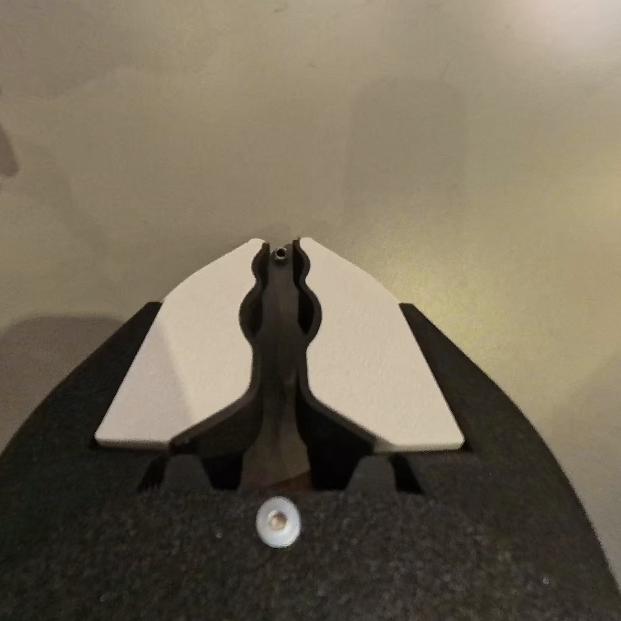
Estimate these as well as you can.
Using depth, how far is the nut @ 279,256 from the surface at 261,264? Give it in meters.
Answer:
0.028
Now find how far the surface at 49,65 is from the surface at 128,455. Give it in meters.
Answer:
0.169
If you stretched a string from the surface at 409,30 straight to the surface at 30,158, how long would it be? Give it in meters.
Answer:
0.176
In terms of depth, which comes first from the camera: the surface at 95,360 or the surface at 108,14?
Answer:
surface at 95,360
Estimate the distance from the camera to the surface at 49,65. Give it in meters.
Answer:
0.136
